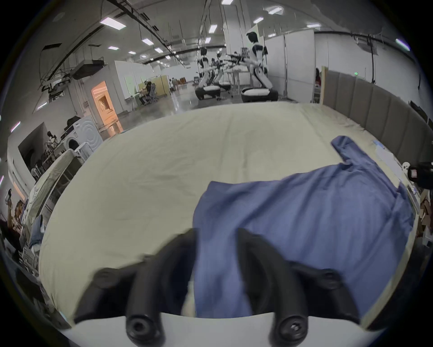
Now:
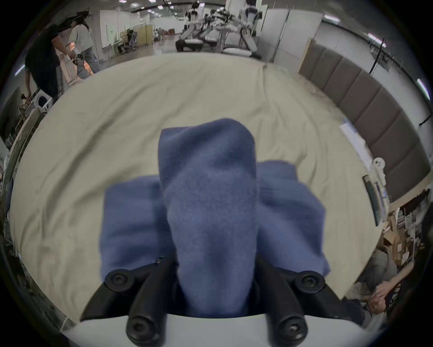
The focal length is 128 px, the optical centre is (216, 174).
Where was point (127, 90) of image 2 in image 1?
[226, 157]
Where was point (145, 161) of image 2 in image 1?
hidden
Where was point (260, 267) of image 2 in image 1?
on the gripper
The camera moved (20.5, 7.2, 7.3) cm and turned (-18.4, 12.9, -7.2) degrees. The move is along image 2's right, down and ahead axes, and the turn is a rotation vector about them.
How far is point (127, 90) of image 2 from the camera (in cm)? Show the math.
Same point in image 1: (226, 157)
Lens distortion: too large to triangulate
Depth ~ 24.1 cm
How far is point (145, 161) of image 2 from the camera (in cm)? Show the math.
Same point in image 1: hidden, so can't triangulate
Depth ~ 14.9 cm
